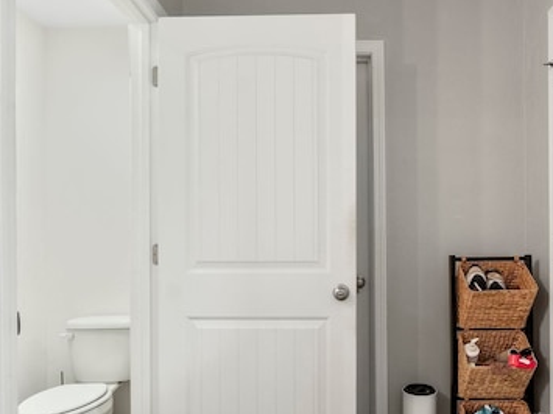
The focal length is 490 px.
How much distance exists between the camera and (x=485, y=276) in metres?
2.11

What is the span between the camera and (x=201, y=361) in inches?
80.2

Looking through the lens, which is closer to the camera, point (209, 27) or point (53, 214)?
point (209, 27)

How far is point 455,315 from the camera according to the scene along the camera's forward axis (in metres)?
2.14

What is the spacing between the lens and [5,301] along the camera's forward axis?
1257mm

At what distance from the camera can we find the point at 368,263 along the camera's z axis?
7.90 feet

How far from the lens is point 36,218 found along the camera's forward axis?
3.09m

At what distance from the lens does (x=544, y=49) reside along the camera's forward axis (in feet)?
6.88

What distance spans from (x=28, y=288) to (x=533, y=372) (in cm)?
273

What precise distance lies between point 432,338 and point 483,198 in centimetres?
74

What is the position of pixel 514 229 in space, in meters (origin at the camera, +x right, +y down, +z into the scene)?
(1.18, 0.11, 2.28)

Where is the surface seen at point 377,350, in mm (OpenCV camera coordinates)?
(494, 703, 2291)

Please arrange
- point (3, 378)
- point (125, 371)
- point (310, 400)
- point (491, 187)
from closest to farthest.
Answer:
1. point (3, 378)
2. point (310, 400)
3. point (491, 187)
4. point (125, 371)

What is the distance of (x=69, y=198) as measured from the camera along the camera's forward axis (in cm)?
315

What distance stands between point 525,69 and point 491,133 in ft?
1.14

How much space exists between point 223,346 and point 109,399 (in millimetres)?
850

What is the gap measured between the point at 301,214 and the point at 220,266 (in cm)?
40

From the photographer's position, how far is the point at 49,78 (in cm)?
324

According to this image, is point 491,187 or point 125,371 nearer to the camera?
point 491,187

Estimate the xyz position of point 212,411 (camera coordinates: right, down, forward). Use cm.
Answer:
(-26, 85, 202)

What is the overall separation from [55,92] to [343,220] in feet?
6.97

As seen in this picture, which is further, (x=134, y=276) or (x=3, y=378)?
(x=134, y=276)

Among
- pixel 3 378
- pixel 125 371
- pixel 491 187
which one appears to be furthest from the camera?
pixel 125 371
